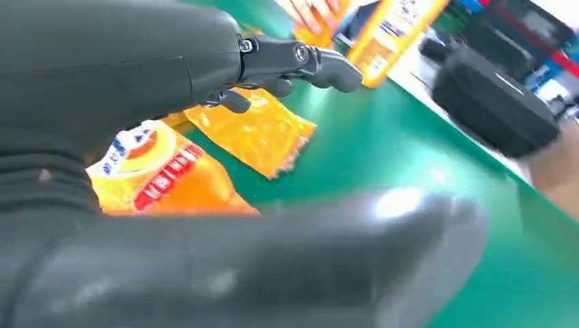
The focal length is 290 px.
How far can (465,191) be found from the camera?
48.0cm

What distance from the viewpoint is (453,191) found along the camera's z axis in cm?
46.2

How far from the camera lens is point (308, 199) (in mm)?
317
